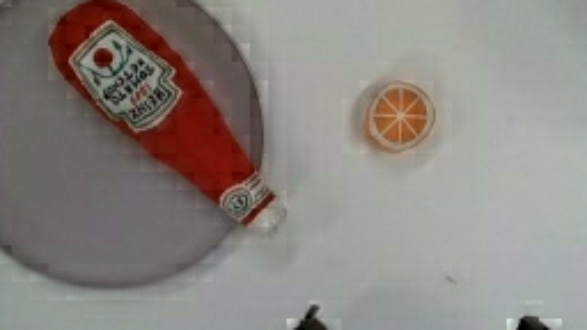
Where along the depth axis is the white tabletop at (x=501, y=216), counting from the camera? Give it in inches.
Approx. 22.6 in.
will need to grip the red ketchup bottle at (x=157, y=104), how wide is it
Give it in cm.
Approx. 6.2 cm.
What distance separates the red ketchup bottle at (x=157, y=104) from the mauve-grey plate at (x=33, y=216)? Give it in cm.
Approx. 13.3 cm.
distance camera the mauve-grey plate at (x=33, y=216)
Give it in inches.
Approx. 21.5 in.
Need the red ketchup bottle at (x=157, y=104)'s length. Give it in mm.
Approx. 221 mm.
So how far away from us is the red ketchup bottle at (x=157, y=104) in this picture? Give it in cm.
Approx. 52.1 cm.
